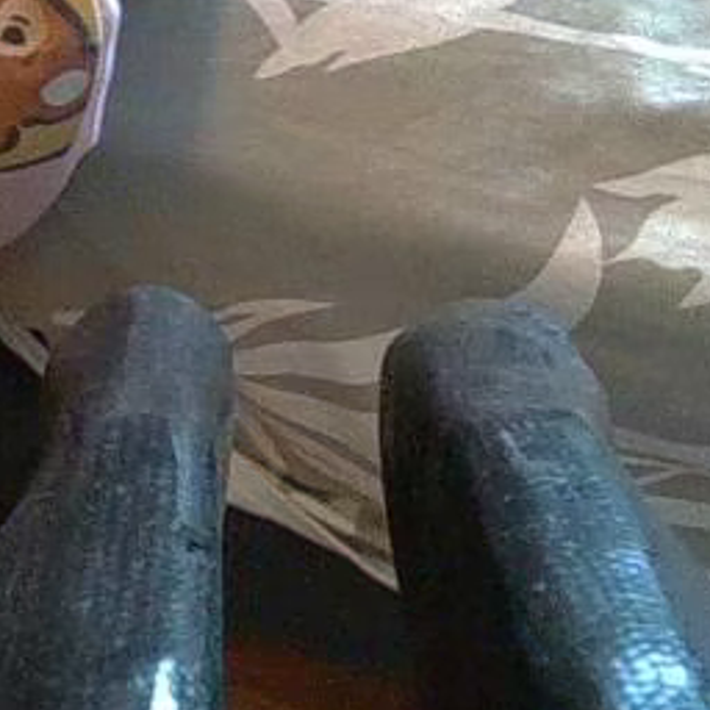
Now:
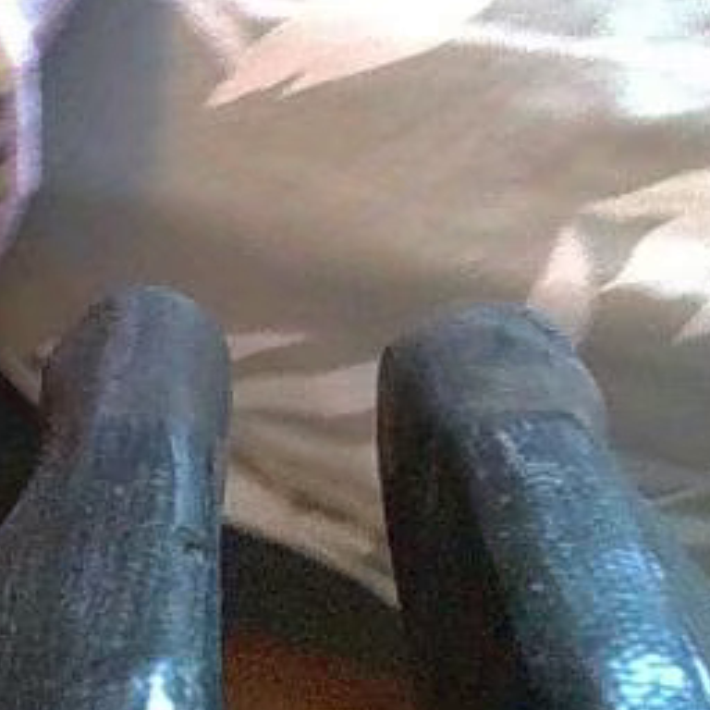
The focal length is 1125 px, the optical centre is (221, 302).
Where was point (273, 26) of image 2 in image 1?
[321, 6]
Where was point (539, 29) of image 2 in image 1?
[562, 22]
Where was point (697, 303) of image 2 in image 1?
[696, 277]
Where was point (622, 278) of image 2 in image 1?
[630, 251]
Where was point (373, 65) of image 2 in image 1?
[411, 47]
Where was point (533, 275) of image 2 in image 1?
[550, 246]
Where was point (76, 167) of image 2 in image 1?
[124, 130]
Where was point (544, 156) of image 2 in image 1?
[564, 138]
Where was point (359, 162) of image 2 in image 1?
[394, 136]
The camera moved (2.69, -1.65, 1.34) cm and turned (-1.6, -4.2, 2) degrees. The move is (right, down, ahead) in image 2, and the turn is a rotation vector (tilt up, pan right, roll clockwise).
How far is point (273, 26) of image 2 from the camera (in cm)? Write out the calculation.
Match in image 1: (321, 6)
Lens distortion: small
Corrected for the turn = (321, 6) rotated by (1.6, 4.2, -2) degrees = (395, -36)
Parallax in x = 395 - 273 = 122 px
Pixels from centre = 395 - 221 = 174 px
Depth = (focal length * move right - pixels from centre * move ahead) / parallax = (1125 * 2.69 - 174 * 1.34) / 122 = (3026.25 - 233.16) / 122 = 2793.09 / 122 = 22.9 cm
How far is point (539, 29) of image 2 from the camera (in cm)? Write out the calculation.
Match in image 1: (562, 22)
Lens distortion: small
Corrected for the turn = (562, 22) rotated by (1.6, 4.2, -2) degrees = (646, -33)
Parallax in x = 646 - 539 = 107 px
Pixels from centre = 646 - 221 = 425 px
Depth = (focal length * move right - pixels from centre * move ahead) / parallax = (1125 * 2.69 - 425 * 1.34) / 107 = (3026.25 - 569.5) / 107 = 2456.75 / 107 = 23.0 cm
